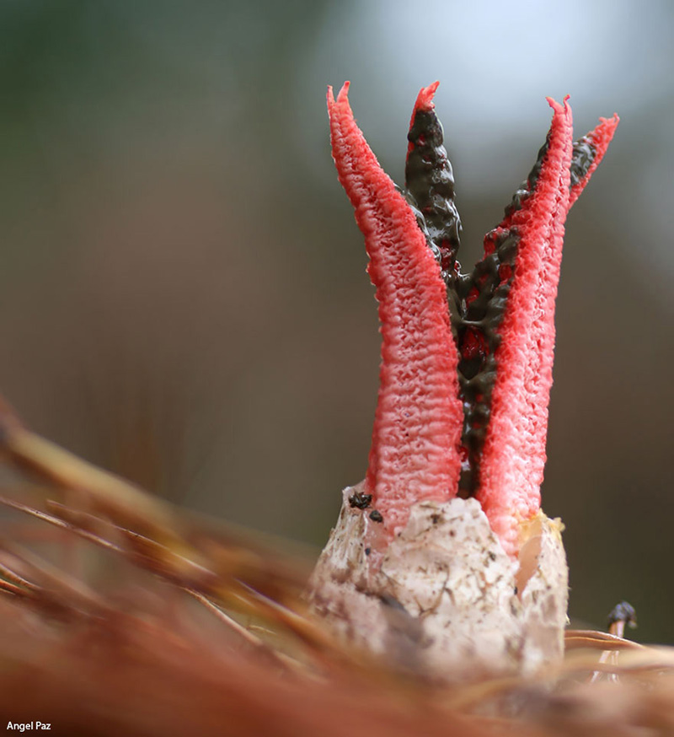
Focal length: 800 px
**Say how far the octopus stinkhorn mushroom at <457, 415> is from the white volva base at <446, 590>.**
2.1 cm

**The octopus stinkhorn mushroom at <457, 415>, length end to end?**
7.2 cm

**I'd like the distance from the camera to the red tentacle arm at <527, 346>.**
9.9 cm

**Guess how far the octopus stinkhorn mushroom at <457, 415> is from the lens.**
9.7 cm

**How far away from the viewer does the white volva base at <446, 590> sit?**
8.9 cm

